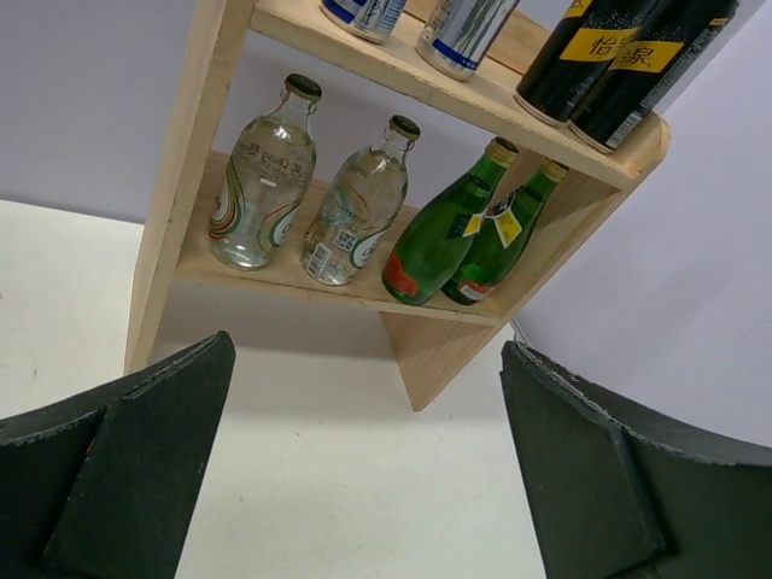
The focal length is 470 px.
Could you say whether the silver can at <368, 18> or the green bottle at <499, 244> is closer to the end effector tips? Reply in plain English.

Looking at the silver can at <368, 18> and the green bottle at <499, 244>, the one closer to the robot's fingers is the silver can.

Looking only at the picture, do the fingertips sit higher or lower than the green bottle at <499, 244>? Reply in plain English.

The fingertips are lower in the picture.

